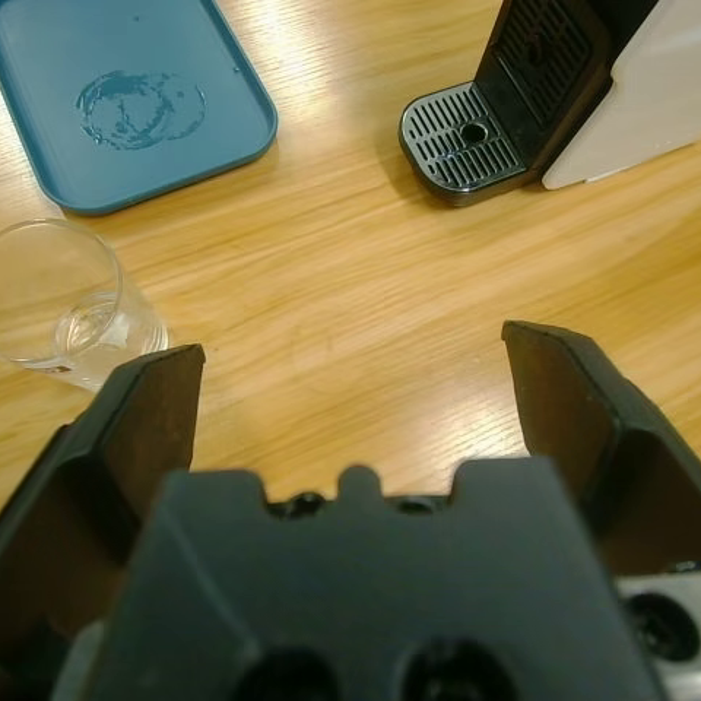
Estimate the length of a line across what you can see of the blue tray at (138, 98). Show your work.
Physical span ≈ 17.0 cm
Edge pixels: (14, 116), (233, 36)
Apparent span = sqrt((233 - 14)^2 + (116 - 36)^2) = 233 px
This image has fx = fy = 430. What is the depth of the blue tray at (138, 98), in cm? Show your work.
Depth = focal length * physical span / apparent span = 430 * 17.0 / 233 = 31.4 cm
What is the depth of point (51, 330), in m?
0.276
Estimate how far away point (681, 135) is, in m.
0.338
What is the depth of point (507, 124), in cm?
31.1
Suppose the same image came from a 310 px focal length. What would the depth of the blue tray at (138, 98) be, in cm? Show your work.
Depth = focal length * physical span / apparent span = 310 * 17.0 / 233 = 22.6 cm
